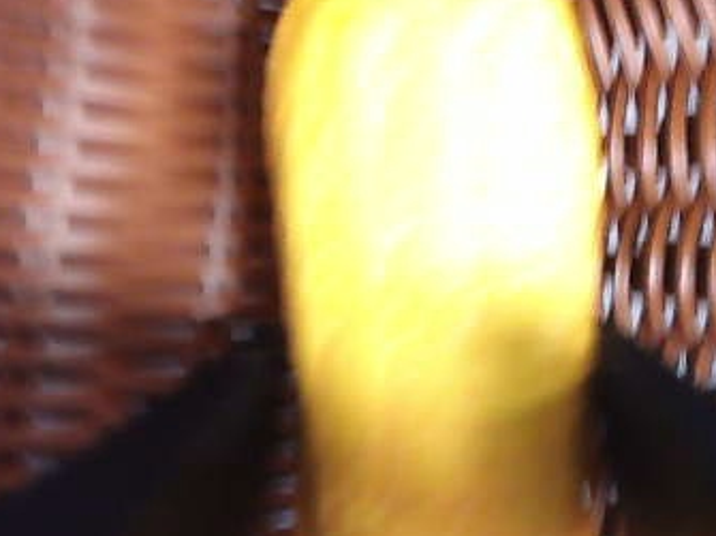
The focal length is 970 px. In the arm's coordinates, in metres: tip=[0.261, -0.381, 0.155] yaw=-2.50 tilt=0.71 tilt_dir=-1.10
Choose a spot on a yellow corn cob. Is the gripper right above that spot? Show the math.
Yellow corn cob: pixel (439, 263)
Where the gripper would land: (434, 353)
Gap right in the image ≈ -0.003 m
Gap up in the image ≈ 0.006 m
Image right, in the arm's axes = (cos(yaw), sin(yaw)) = (cos(-2.50), sin(-2.50)) = (-0.801, -0.598)
Image up, in the arm's axes = (-sin(yaw), cos(yaw)) = (0.598, -0.801)
Move = gap right · image right + gap up · image up = -0.003 · (-0.801, -0.598) + 0.006 · (0.598, -0.801) = (0.006, -0.003) m
Goal = tip + move = (0.261, -0.381) + (0.006, -0.003) = (0.267, -0.384) m
Length of the move = √(0.006² + (-0.003)²) = 0.007 m
Lined up (within 0.02 m)? 0.007 < 0.02, so yes
